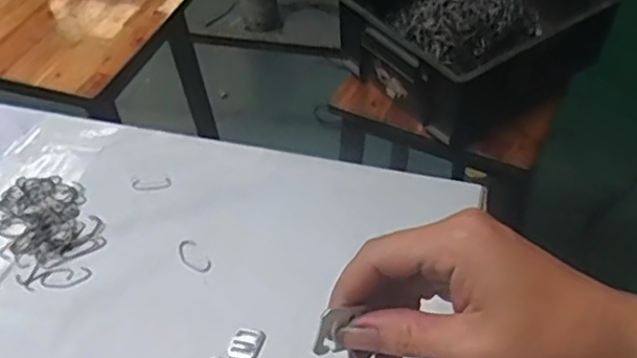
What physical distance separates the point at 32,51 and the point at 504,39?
68.9 cm

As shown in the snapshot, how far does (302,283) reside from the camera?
0.55 metres

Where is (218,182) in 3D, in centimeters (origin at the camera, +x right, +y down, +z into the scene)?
(-9.0, 0.4, 63.5)

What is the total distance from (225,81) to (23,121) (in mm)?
1290

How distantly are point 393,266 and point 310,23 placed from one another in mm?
1931

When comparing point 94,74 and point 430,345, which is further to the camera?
point 94,74

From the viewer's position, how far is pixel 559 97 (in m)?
0.93

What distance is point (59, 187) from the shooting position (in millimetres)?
635

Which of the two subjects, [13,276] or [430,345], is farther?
[13,276]

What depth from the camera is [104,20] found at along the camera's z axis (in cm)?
108.9

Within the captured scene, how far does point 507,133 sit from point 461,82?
0.340 ft

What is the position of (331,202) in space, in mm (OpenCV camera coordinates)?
(13, 21, 612)

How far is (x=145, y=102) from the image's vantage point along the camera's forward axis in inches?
81.33

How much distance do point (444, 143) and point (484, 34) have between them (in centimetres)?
15.6

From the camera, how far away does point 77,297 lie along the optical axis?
553 mm

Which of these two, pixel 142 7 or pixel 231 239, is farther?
pixel 142 7

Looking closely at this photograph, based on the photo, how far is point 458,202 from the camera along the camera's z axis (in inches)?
23.66

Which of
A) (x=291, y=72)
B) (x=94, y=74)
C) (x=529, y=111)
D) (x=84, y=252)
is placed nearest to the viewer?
(x=84, y=252)

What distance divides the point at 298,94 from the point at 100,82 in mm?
963

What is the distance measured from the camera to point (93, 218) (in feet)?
2.00

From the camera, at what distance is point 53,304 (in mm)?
549

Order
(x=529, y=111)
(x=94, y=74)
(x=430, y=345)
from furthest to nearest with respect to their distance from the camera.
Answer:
(x=94, y=74) → (x=529, y=111) → (x=430, y=345)

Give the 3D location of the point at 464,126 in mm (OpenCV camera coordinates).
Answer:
(191, -68, 855)
